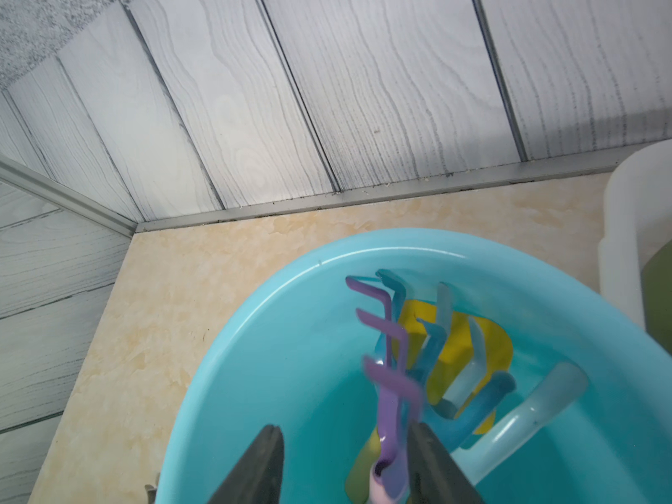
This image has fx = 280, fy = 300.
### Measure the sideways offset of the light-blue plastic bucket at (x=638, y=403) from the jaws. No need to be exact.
9 centimetres right, more or less.

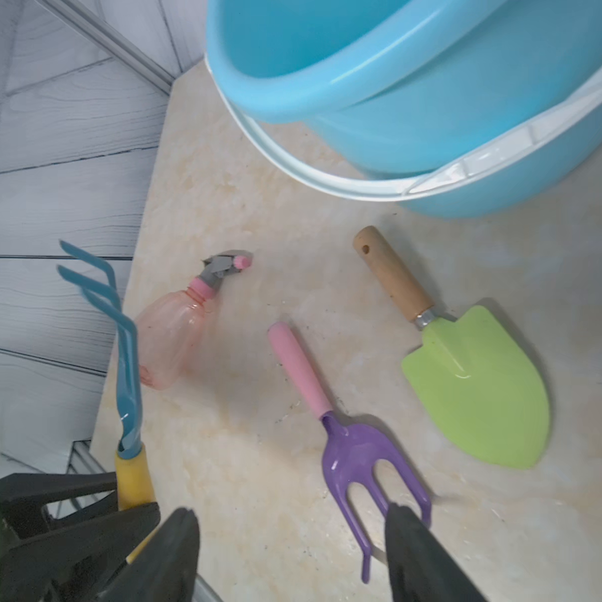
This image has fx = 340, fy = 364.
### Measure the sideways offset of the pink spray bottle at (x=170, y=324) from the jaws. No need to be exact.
15 centimetres left, more or less.

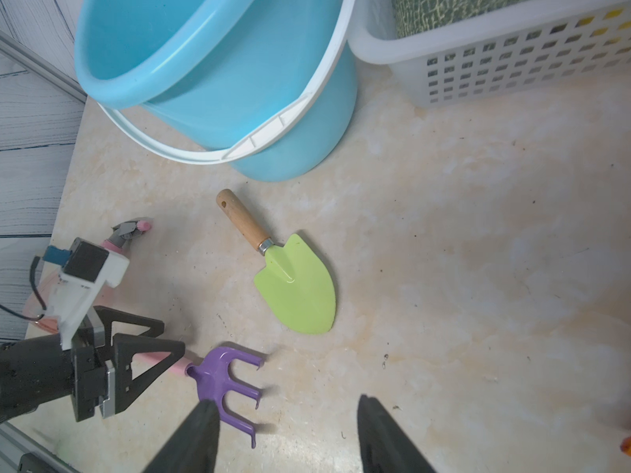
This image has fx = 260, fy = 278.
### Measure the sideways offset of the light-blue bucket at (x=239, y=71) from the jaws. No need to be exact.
3 centimetres left, more or less.

